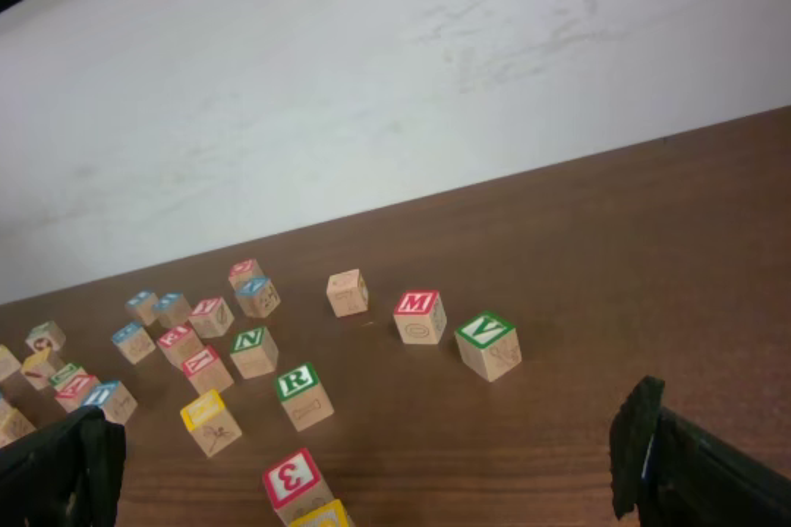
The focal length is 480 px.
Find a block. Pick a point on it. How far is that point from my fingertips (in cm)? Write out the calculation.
Where the fingertips would meet: at (342, 436), depth ~ 9.5 cm
Block: at (488, 344), depth ~ 30.9 cm
Ahead = object depth - fingertip depth = 30.9 - 9.5 = 21.4 cm
Right of the fingertips ~ 9.4 cm
Down from the fingertips ~ 1.9 cm
Straight-line distance = sqrt(ahead**2 + right**2 + down**2) = sqrt(21.4**2 + 9.4**2 + 1.9**2) = 23.5 cm
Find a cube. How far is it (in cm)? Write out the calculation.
Pixel: (421, 312)
Edges: (420, 292), (420, 343)
Span in the image = 343 - 292 = 51 px
True span ~ 4.0 cm
Distance = focal length * true span / span in the image = 480 * 4.0 / 51 = 37.6 cm
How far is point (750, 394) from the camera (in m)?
0.252
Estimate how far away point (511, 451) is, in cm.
27.3
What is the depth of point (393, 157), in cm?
60.1
